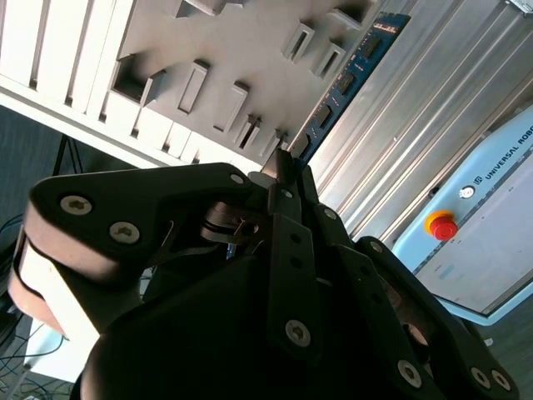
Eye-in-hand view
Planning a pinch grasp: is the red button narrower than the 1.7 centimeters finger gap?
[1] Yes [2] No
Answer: 2
